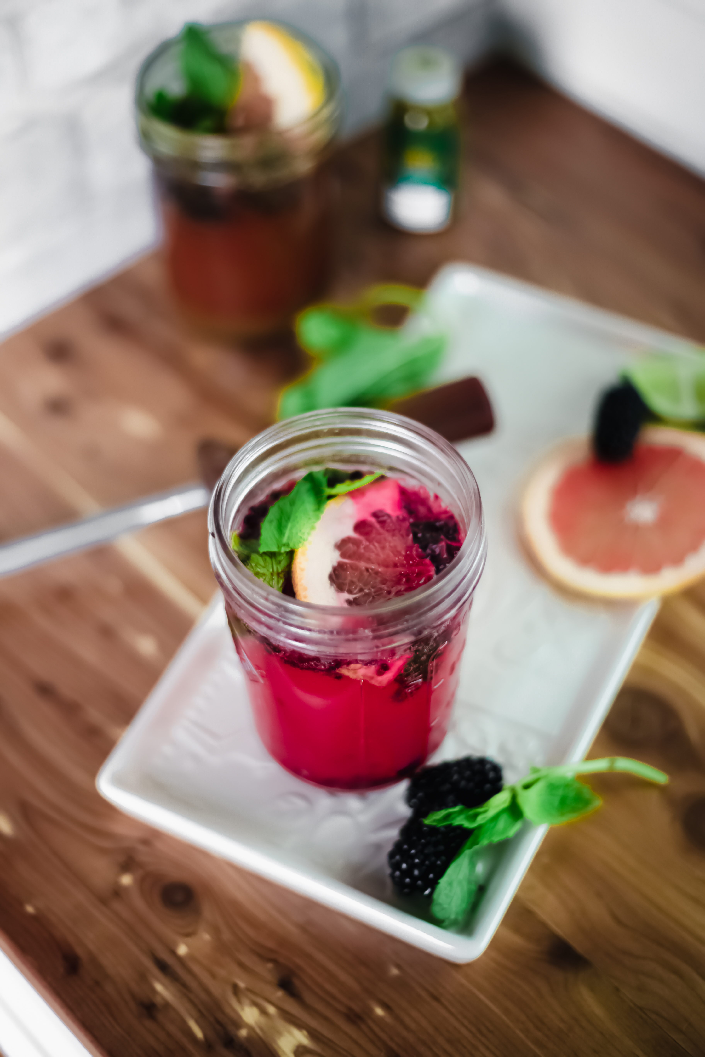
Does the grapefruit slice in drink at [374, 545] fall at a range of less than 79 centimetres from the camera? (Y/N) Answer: Y
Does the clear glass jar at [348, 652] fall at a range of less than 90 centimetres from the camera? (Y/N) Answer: Y
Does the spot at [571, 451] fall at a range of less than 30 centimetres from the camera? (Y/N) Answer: N
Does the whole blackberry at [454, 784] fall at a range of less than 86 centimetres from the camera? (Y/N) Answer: Y
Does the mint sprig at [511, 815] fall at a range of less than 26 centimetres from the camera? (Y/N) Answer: N
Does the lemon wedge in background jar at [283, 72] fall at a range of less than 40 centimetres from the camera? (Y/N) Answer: N
